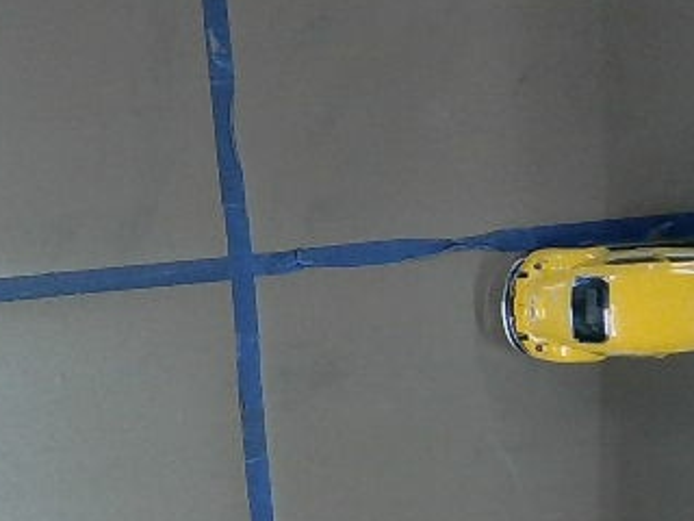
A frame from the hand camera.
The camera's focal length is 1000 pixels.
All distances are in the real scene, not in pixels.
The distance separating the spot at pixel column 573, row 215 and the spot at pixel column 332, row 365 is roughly 12.1 cm.
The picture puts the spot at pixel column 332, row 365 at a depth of 43.6 cm.
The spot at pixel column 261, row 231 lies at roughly 42.7 cm from the camera.
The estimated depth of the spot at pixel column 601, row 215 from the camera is 44.8 cm.
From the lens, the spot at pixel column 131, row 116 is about 41.6 cm away.
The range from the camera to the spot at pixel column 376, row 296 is 43.6 cm.
